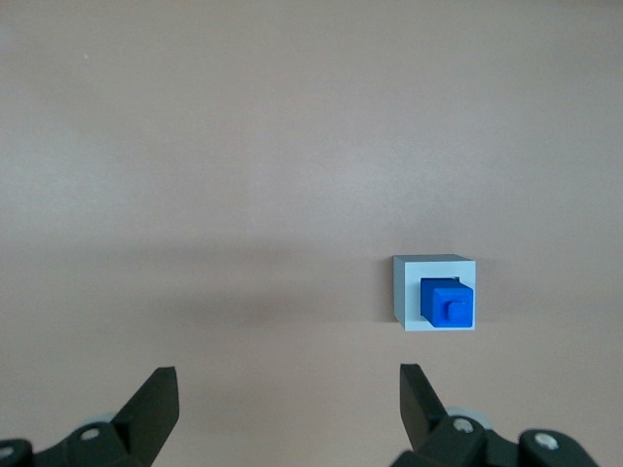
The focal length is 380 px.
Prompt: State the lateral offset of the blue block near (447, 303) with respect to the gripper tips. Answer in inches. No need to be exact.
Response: For the blue block near (447, 303): 6 in to the right.

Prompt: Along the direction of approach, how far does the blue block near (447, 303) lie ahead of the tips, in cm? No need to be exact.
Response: I'd say 26 cm.

